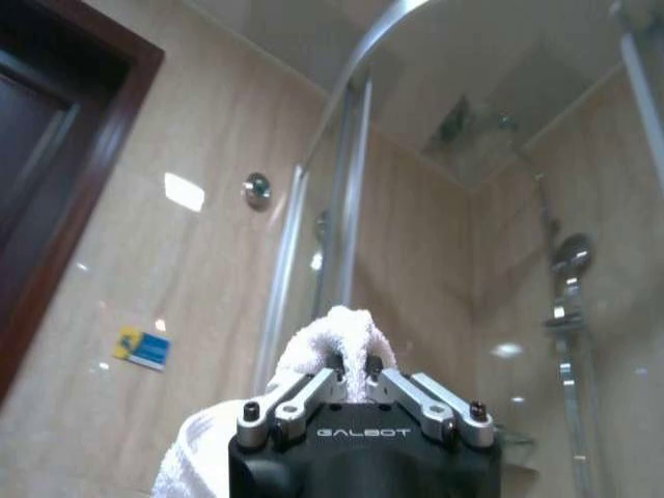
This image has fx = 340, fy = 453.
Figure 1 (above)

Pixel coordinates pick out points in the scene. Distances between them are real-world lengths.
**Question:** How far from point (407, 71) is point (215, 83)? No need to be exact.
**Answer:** 27 in

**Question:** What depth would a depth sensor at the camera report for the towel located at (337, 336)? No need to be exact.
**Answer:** 8 in

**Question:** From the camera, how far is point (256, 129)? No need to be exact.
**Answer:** 49 in

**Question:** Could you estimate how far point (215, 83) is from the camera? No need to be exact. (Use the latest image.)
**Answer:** 48 in

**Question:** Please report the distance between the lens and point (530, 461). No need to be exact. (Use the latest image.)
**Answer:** 38 in

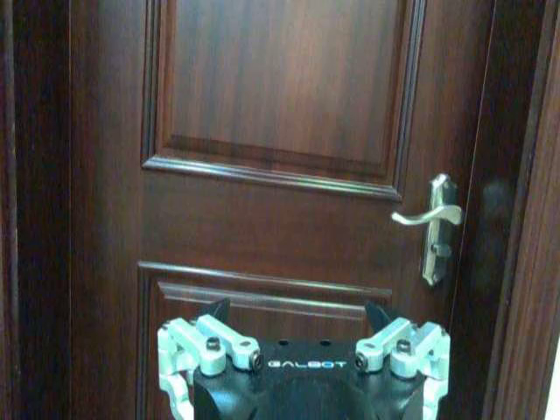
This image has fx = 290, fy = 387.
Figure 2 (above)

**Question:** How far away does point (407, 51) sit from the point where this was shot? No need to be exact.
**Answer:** 18 in

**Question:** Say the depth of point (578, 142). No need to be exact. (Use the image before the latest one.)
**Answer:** 40 in

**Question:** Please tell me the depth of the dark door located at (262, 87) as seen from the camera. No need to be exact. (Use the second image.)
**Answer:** 18 in

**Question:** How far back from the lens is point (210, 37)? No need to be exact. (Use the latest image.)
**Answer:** 17 in

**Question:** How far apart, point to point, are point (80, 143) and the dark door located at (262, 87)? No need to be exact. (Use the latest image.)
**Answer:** 12 in

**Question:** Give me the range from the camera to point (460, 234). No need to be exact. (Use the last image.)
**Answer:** 19 in

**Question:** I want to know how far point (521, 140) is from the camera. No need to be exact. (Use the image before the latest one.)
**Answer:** 46 in

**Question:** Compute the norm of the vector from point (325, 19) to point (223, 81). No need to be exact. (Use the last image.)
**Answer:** 7 in

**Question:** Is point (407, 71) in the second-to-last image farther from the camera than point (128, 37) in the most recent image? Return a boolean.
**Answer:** true

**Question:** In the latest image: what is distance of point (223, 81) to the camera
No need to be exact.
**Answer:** 18 in

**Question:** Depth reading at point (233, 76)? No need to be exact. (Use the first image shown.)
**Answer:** 49 in

